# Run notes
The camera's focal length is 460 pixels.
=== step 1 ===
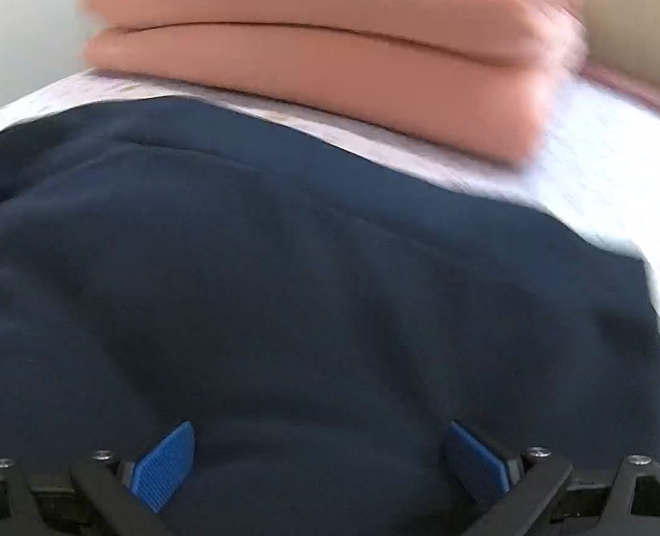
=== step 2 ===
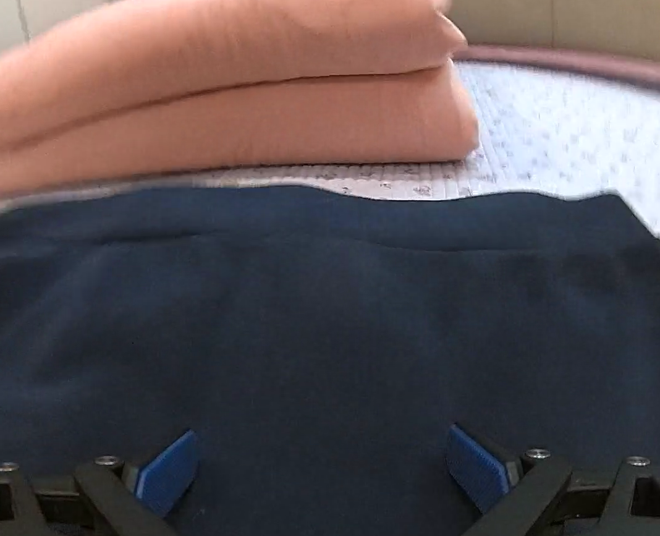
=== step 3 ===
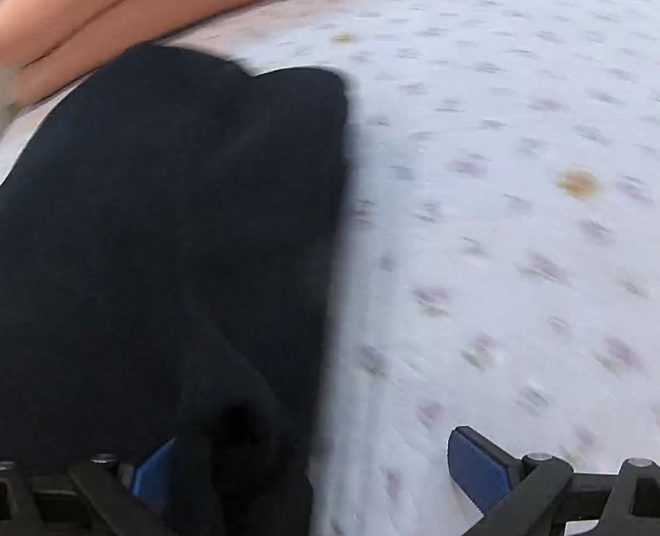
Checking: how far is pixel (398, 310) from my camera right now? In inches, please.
7.2 in

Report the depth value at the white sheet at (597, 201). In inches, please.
7.2 in

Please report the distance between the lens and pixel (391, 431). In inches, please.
6.2 in

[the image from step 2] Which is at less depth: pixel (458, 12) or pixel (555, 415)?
pixel (555, 415)

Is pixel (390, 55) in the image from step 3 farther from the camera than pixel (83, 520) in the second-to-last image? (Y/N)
Y

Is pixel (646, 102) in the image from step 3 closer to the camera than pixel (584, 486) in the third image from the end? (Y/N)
N

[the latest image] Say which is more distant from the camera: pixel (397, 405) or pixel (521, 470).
pixel (397, 405)

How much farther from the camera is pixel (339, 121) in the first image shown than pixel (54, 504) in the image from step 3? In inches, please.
12.6 in

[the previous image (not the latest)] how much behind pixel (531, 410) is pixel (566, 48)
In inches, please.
23.1 in

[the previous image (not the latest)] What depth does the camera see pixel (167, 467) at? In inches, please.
3.8 in

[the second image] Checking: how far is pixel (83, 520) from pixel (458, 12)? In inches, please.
34.9 in

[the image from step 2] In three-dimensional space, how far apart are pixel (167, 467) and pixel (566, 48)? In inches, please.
36.2 in

